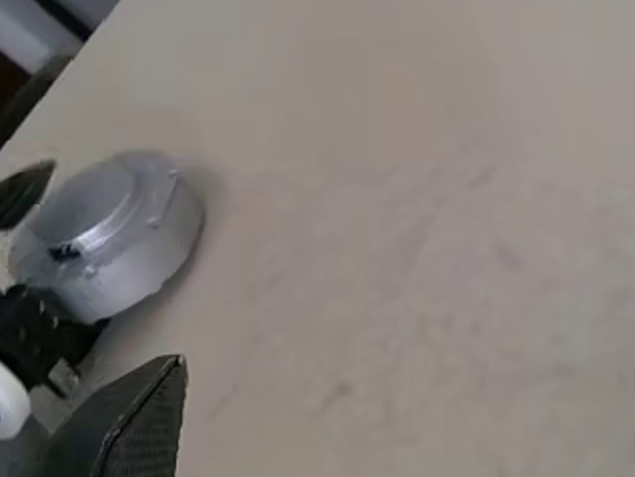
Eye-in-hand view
- In the real world, how wide is the motor housing near (105, 235)? Tell me briefly.
- About 8.4 cm.
- Camera-to-motor housing near (105, 235) range? Tell me briefly.
- Close to 36.2 cm.
